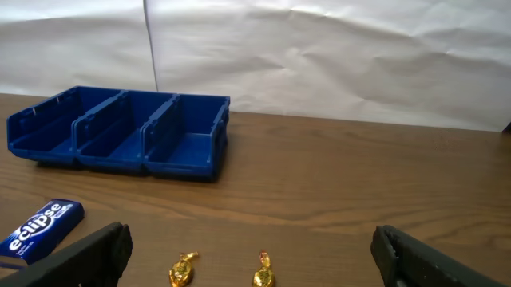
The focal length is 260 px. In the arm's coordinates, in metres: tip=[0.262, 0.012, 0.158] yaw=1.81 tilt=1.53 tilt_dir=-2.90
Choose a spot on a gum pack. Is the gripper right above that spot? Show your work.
Gum pack: pixel (40, 227)
Going straight down, the gripper lands: below the picture
Error right in the picture ≈ -0.219 m
Error up in the picture ≈ 0.114 m
Picture right, in the arm's axes = (cos(yaw), sin(yaw)) = (cos(1.81), sin(1.81)) = (-0.237, 0.972)
Picture up, in the arm's axes = (-sin(yaw), cos(yaw)) = (-0.972, -0.237)
Move = error right · picture right + error up · picture up = -0.219 · (-0.237, 0.972) + 0.114 · (-0.972, -0.237) = (-0.059, -0.240) m
New position = tip + move = (0.262, 0.012) + (-0.059, -0.240) = (0.203, -0.228) m
Length of the move = √((-0.059)² + (-0.240)²) = 0.247 m
Lined up (within 0.02 m)? 0.247 ≥ 0.02, so no
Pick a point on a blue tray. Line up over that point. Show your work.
Blue tray: pixel (120, 131)
Going straight down, the gripper lands: below the picture
Error right in the picture ≈ -0.237 m
Error up in the picture ≈ 0.333 m
Picture right, in the arm's axes = (cos(yaw), sin(yaw)) = (cos(1.81), sin(1.81)) = (-0.237, 0.972)
Picture up, in the arm's axes = (-sin(yaw), cos(yaw)) = (-0.972, -0.237)
Move = error right · picture right + error up · picture up = -0.237 · (-0.237, 0.972) + 0.333 · (-0.972, -0.237) = (-0.268, -0.309) m
New position = tip + move = (0.262, 0.012) + (-0.268, -0.309) = (-0.006, -0.297) m
Length of the move = √((-0.268)² + (-0.309)²) = 0.409 m
Lined up already (within 0.02 m)? 0.409 ≥ 0.02, so no
